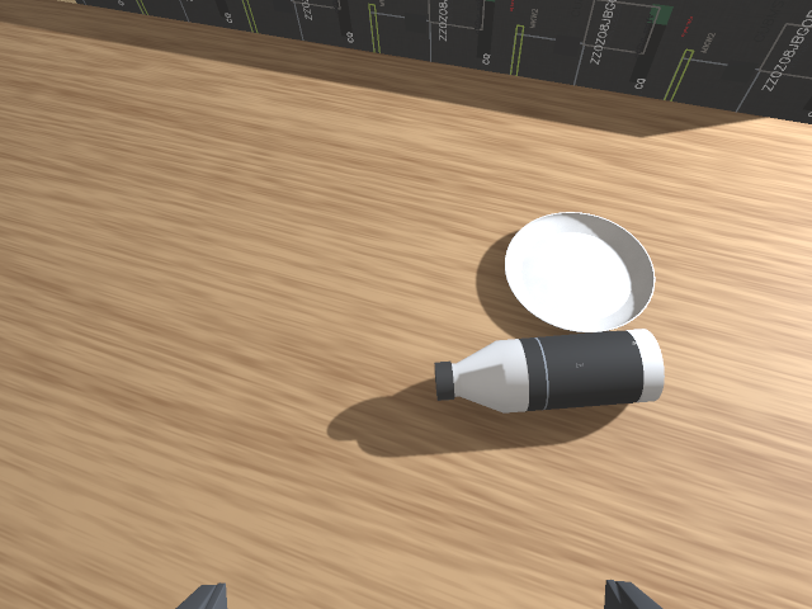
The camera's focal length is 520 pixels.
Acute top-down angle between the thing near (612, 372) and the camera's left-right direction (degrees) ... 4
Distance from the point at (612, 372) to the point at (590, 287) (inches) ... 4.6
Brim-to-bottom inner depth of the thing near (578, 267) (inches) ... 0.4
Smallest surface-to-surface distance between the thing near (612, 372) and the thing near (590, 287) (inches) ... 0.5
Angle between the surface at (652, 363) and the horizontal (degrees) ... 21
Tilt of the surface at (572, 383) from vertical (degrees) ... 47
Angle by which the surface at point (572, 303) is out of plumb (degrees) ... 90
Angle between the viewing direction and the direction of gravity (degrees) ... 31
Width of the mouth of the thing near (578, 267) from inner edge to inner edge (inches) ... 5.1
